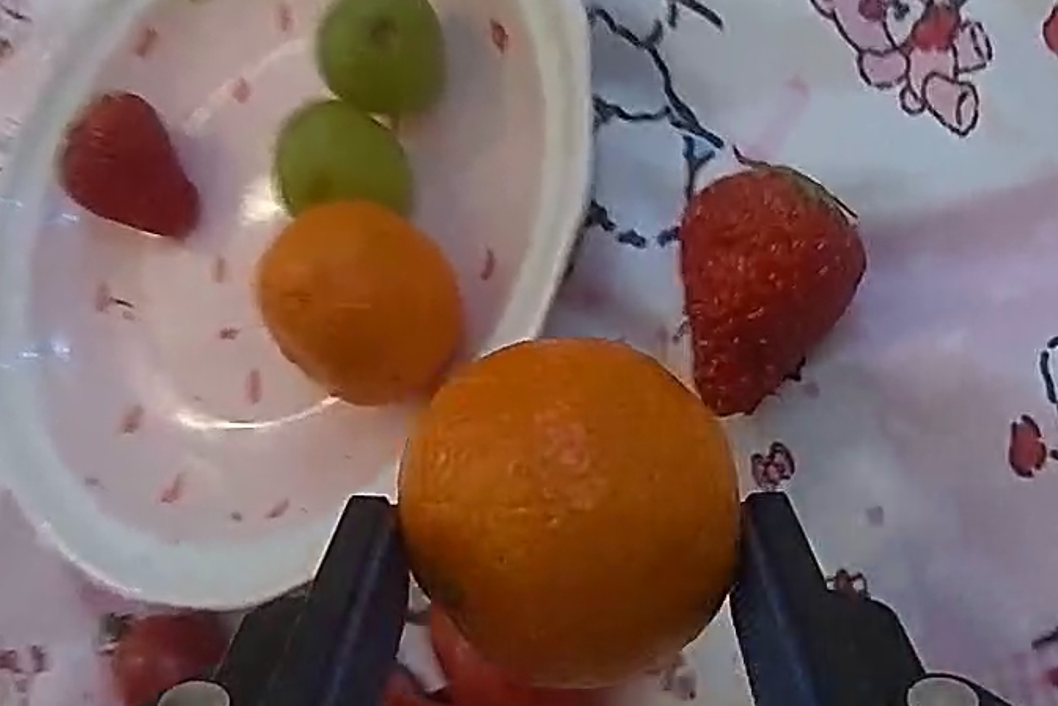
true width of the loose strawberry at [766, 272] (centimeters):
3.0
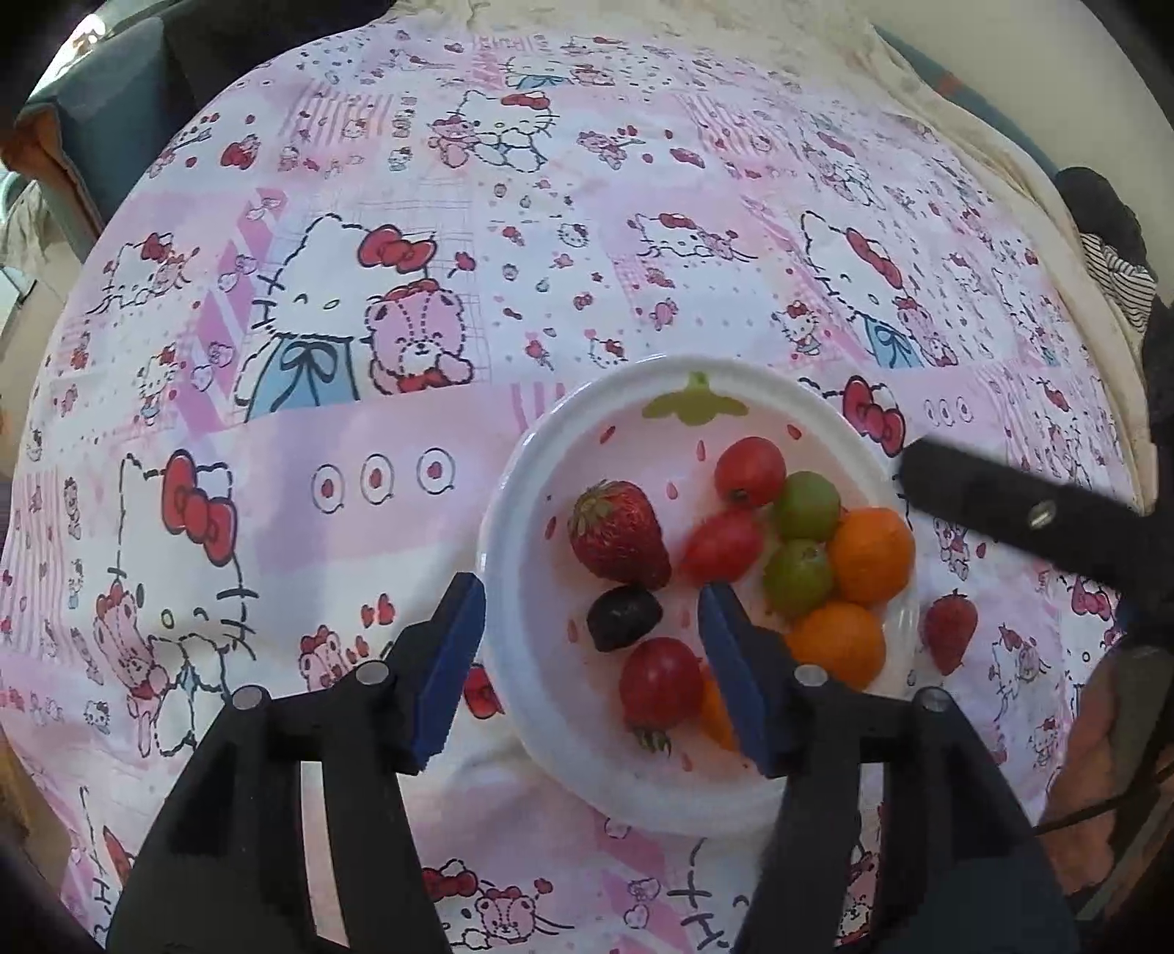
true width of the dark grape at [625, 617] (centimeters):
2.6
